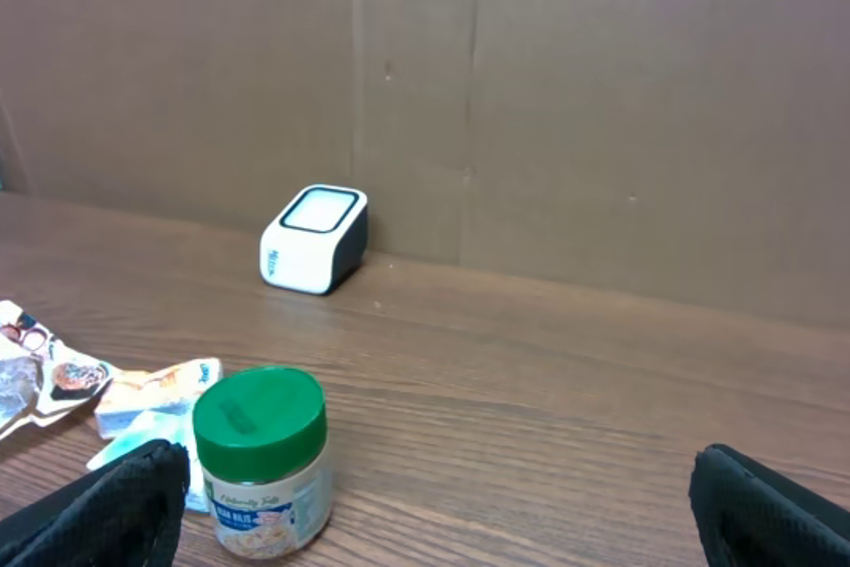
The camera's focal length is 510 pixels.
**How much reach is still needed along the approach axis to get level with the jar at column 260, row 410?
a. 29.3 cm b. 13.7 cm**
b

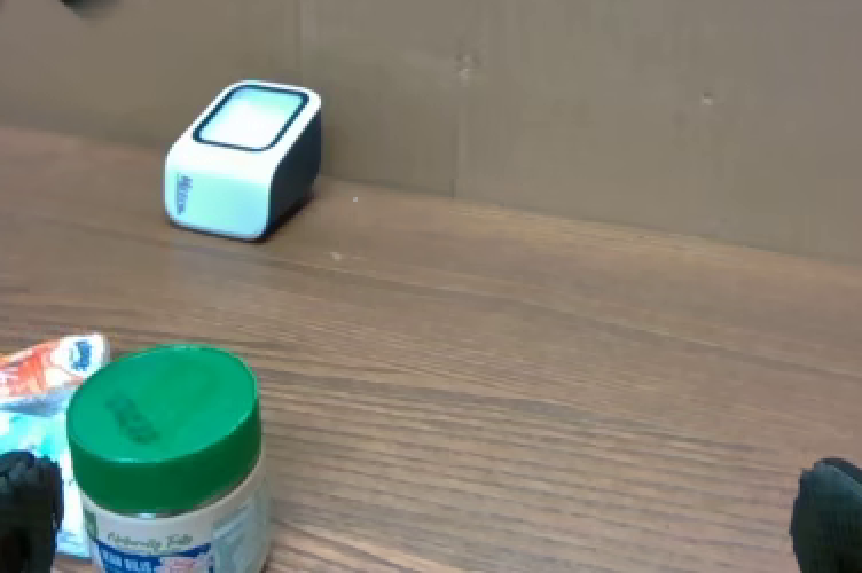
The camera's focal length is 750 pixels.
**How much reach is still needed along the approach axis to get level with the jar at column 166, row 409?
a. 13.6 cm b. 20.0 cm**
a

